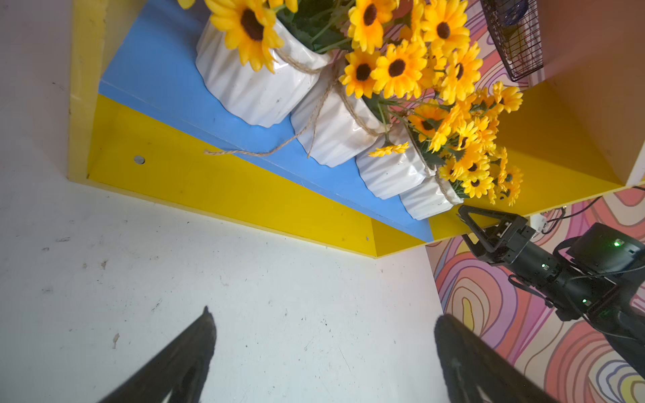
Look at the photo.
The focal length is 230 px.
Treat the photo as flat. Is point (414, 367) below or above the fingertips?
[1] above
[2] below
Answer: 2
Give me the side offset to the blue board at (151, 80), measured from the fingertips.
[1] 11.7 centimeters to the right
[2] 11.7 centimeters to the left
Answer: 2
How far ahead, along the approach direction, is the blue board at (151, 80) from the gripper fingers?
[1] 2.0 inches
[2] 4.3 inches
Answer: 2
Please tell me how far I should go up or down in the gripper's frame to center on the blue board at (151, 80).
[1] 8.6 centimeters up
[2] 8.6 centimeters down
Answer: 1
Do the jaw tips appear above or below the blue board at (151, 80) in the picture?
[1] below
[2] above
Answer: 1
